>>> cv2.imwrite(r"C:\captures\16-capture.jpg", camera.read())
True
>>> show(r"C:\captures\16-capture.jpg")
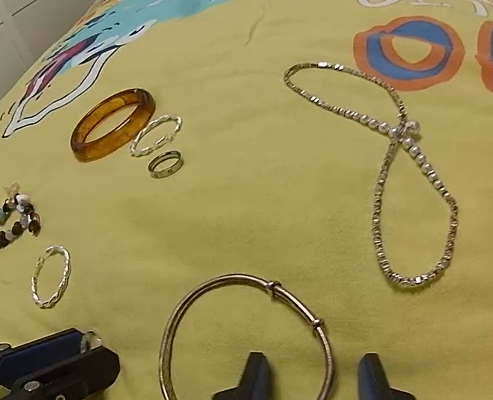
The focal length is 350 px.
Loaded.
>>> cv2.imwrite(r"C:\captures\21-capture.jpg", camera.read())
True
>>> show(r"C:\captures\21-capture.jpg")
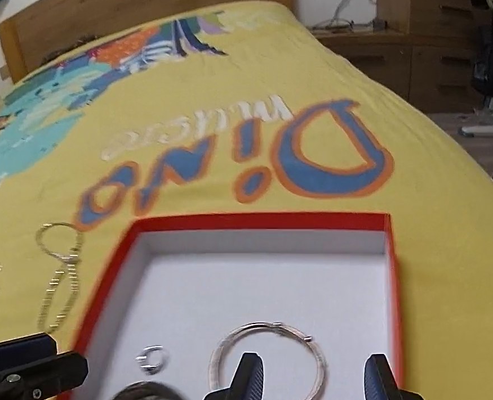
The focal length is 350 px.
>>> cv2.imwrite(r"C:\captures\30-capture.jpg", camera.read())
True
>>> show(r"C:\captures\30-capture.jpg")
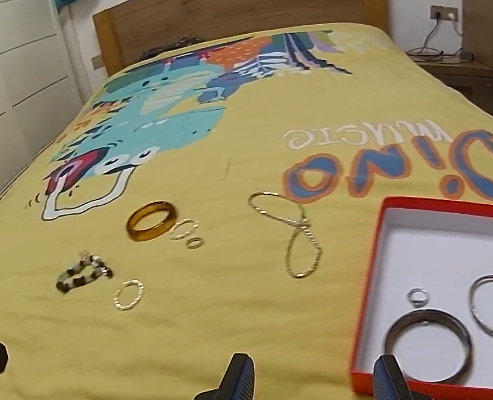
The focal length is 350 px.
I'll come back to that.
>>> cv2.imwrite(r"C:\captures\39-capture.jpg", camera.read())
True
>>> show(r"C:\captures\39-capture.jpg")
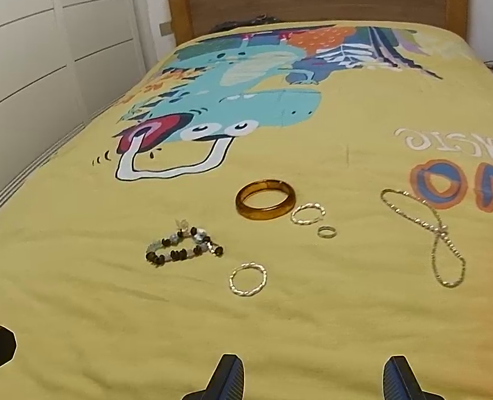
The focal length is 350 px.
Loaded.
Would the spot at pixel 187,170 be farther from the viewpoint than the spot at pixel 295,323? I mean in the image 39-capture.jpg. yes
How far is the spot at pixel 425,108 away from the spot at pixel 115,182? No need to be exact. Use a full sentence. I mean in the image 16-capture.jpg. Taking depth into account, the spot at pixel 425,108 and the spot at pixel 115,182 are 7 inches apart.
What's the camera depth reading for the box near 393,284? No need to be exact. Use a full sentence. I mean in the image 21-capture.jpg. Seen from the camera, the box near 393,284 lies at a depth of 7 inches.
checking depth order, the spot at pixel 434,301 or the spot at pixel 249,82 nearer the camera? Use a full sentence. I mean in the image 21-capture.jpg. Between the spot at pixel 434,301 and the spot at pixel 249,82, the one closer to the camera is the spot at pixel 434,301.
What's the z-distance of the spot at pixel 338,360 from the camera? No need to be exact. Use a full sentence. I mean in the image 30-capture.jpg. The camera sees the spot at pixel 338,360 at a depth of 10 inches.
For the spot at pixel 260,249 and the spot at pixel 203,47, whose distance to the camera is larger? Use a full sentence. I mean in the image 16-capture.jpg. Between the spot at pixel 260,249 and the spot at pixel 203,47, the more distant from the lens is the spot at pixel 203,47.
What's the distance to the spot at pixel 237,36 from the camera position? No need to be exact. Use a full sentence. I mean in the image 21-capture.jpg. Along the camera's viewing axis, the spot at pixel 237,36 is 43 inches out.
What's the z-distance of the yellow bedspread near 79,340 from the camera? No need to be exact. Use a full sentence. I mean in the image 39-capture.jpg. Judging by eye, the yellow bedspread near 79,340 is 13 inches from the camera.
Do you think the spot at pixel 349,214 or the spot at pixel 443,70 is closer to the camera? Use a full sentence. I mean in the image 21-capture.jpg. Of the spot at pixel 349,214 and the spot at pixel 443,70, the one in front from the camera's view is the spot at pixel 349,214.
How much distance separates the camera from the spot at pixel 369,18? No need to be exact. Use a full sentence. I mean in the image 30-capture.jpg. The z-distance from the camera to the spot at pixel 369,18 is 63 inches.
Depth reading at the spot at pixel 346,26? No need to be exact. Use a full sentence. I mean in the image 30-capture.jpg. In camera coordinates, the spot at pixel 346,26 has a depth of 56 inches.
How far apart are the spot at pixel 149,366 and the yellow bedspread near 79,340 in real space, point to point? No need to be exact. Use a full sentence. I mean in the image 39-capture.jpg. The spot at pixel 149,366 and the yellow bedspread near 79,340 are 4 inches apart.
